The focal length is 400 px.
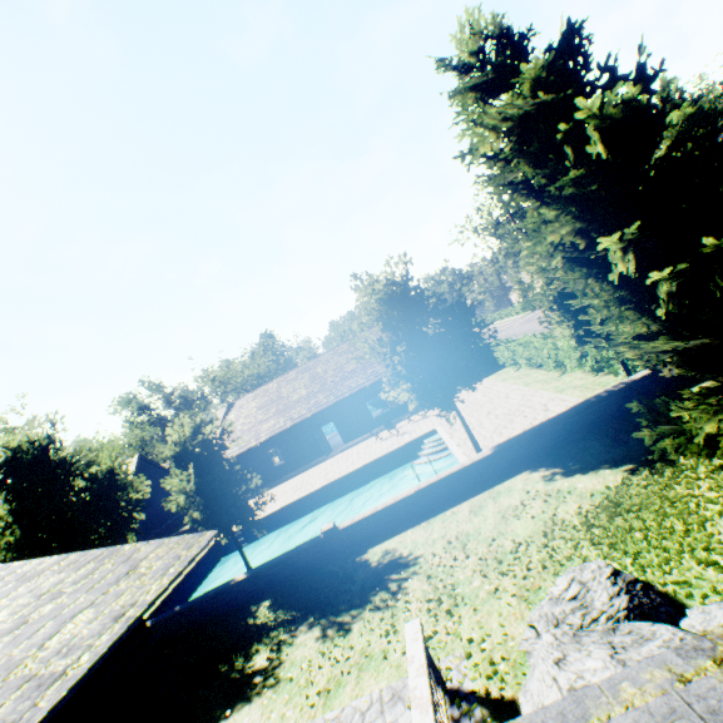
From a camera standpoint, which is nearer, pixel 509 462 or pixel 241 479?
pixel 509 462

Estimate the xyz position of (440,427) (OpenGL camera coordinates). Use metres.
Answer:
(4.25, -3.62, -22.07)

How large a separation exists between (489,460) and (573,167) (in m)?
8.35

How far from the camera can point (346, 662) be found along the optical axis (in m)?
8.06

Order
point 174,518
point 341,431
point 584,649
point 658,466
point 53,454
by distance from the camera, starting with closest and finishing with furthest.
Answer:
point 584,649
point 658,466
point 53,454
point 341,431
point 174,518

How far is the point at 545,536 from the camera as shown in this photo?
8596mm

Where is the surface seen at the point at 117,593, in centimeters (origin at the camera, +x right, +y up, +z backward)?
(-364, -344, -594)

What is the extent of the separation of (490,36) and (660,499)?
9.60m

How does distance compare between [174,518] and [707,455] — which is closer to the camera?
[707,455]

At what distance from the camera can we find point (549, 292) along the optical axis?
1341 cm

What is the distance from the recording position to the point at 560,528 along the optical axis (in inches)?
340

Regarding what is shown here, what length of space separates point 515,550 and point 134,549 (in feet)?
25.0

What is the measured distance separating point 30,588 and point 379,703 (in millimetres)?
6091

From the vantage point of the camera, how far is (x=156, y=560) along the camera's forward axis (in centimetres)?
688

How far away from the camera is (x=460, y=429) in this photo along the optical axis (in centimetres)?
1999

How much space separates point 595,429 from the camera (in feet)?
40.7

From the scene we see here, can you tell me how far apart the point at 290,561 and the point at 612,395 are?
37.1ft

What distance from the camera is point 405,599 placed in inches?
351

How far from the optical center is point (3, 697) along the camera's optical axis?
13.5ft

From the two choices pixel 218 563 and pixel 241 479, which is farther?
pixel 218 563

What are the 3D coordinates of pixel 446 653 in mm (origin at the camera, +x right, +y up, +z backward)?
(1433, -4968, -7022)

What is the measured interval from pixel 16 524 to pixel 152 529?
85.3 feet

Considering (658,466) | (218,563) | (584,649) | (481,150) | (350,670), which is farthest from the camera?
(218,563)
